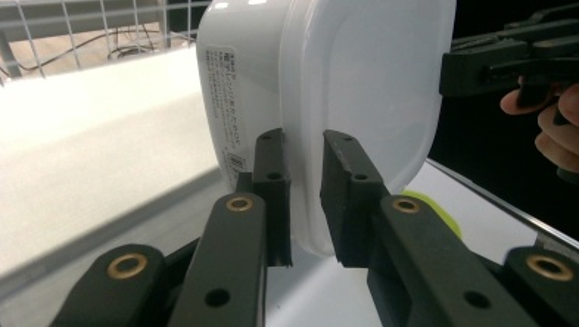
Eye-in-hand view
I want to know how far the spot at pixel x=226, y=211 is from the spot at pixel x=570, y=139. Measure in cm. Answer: About 22.8 cm
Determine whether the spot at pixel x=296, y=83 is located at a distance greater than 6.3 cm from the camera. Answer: Yes
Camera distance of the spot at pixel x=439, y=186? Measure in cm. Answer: About 54.6 cm
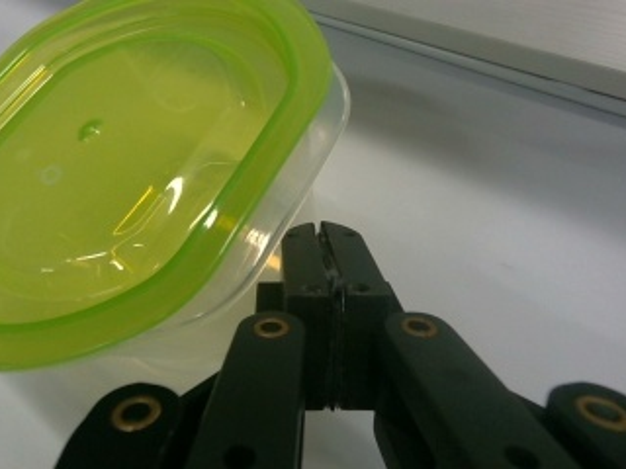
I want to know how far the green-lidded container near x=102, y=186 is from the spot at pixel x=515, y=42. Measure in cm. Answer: About 15.7 cm
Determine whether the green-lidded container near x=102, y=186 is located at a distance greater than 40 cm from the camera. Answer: No
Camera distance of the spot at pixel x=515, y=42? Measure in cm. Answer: About 14.5 cm
